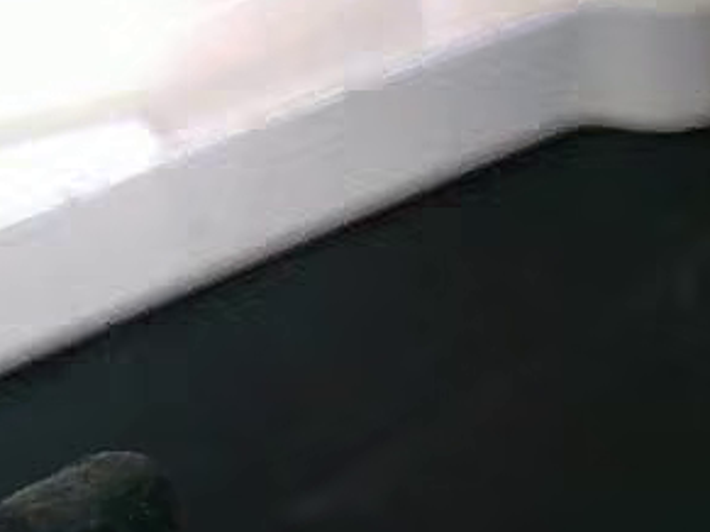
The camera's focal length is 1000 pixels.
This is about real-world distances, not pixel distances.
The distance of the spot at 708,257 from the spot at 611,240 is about 20 mm.
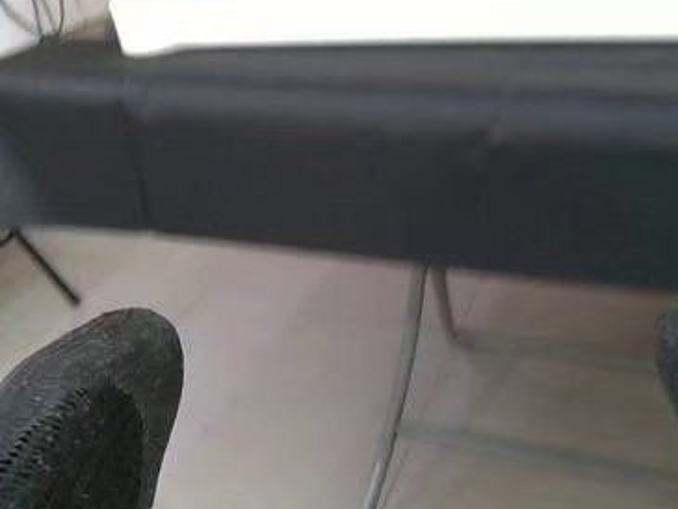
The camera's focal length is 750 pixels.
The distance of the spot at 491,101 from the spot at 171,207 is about 230 mm.
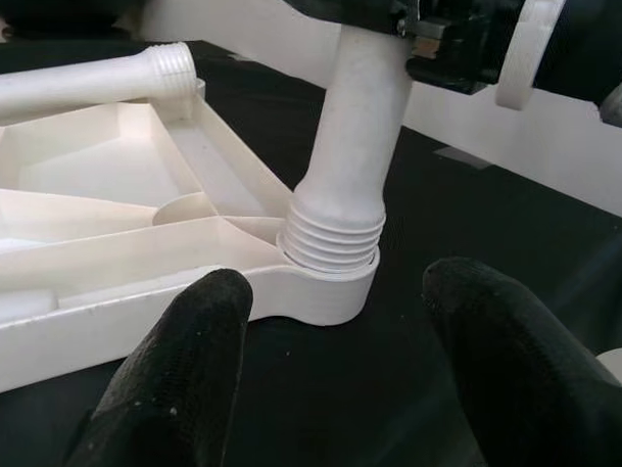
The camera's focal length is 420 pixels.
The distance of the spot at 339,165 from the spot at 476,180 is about 278 mm.
